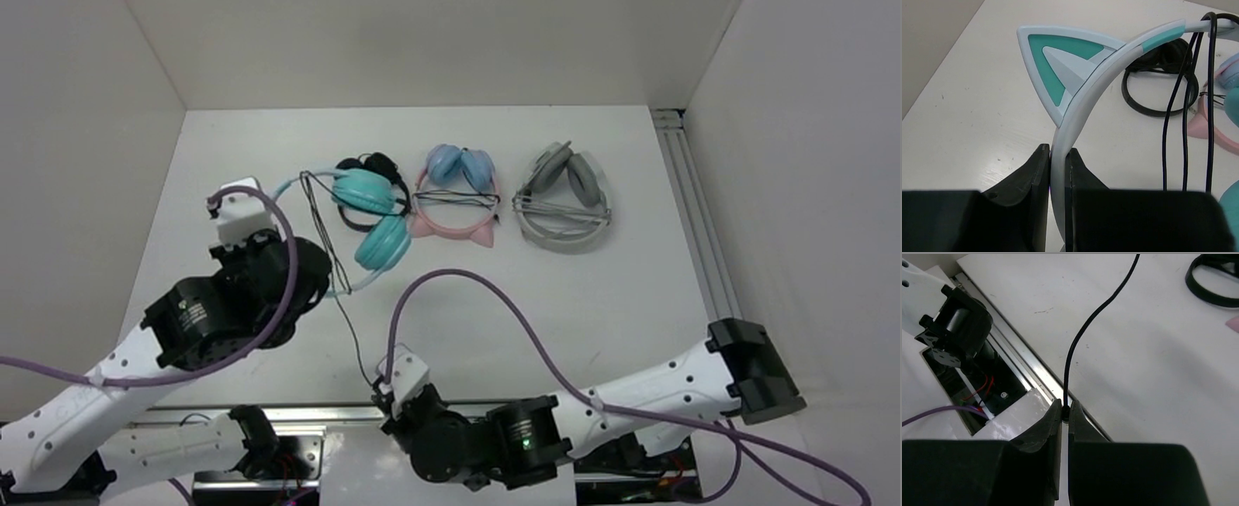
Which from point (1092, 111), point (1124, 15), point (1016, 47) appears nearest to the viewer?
point (1092, 111)

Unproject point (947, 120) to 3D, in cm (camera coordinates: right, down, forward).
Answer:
(-24.1, -1.1, 47.4)

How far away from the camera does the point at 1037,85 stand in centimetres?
11.9

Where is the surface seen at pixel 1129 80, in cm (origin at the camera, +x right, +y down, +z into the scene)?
(12.4, -9.6, 51.7)

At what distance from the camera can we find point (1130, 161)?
452mm

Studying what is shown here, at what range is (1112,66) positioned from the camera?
0.117m

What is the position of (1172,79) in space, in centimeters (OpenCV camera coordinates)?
(21.6, -10.0, 52.0)

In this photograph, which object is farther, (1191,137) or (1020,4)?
(1020,4)

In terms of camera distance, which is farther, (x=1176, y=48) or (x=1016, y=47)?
(x=1016, y=47)

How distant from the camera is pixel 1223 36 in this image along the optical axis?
128mm

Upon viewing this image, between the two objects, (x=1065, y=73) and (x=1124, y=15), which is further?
(x=1124, y=15)

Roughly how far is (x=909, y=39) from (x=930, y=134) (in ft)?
0.579

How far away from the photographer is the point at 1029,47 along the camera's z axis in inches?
4.53

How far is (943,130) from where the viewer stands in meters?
0.465

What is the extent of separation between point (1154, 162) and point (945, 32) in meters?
0.499

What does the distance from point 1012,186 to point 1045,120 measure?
39.7 centimetres

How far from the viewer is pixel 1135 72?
525 millimetres

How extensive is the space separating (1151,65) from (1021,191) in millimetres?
475

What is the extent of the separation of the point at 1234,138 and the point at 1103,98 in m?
0.266

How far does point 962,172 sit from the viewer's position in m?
0.437

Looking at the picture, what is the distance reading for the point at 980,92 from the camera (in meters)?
0.499

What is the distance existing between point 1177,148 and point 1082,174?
16.32 inches

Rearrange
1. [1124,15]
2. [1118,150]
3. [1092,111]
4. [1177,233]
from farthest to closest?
[1124,15]
[1092,111]
[1118,150]
[1177,233]
